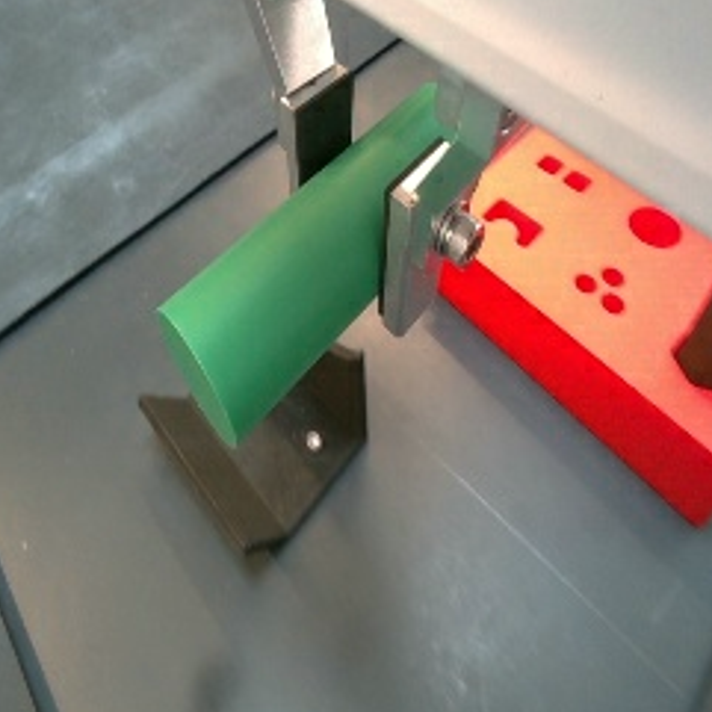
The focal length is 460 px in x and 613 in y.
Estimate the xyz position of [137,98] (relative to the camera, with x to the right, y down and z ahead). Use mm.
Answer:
(-221, -195, 452)

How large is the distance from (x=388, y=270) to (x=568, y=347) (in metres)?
0.22

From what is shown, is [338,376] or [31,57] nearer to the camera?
[338,376]

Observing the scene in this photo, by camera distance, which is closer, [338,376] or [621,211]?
[338,376]

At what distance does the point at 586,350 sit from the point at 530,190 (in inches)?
4.87

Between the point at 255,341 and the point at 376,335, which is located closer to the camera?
the point at 255,341

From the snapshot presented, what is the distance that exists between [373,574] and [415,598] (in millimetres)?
27

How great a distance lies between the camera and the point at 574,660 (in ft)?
0.84

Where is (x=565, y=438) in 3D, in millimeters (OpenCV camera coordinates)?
(145, 43, 322)

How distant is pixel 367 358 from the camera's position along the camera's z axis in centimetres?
36.4

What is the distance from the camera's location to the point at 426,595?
278 mm

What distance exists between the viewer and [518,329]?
1.107ft

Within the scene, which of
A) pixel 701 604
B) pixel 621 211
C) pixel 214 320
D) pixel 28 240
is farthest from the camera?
pixel 28 240

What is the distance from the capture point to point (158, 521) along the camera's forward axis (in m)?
0.31

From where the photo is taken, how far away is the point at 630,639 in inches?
10.28

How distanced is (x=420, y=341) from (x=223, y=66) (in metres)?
0.33

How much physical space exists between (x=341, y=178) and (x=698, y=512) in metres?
0.28

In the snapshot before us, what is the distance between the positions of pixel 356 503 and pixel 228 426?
8.07 inches

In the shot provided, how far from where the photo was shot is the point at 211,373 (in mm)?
106

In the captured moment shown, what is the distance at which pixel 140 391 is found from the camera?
1.182ft

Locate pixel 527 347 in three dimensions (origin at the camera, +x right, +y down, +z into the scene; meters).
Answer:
(0.124, -0.005, 0.338)

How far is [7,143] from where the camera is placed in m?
0.40

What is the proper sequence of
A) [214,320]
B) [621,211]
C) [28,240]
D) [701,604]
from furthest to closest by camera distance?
1. [28,240]
2. [621,211]
3. [701,604]
4. [214,320]
